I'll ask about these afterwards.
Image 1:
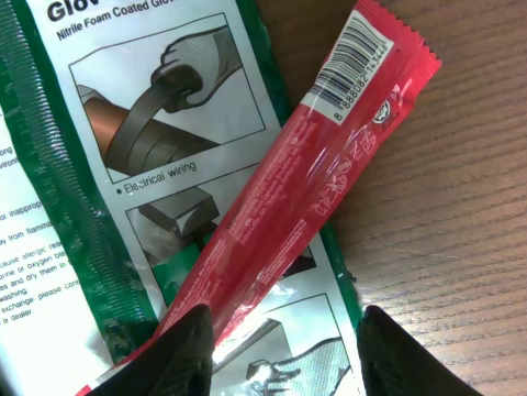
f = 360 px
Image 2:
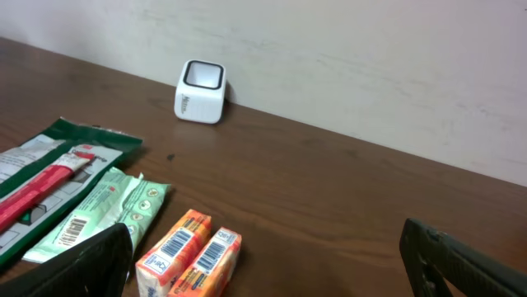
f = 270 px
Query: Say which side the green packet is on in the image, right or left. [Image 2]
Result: left
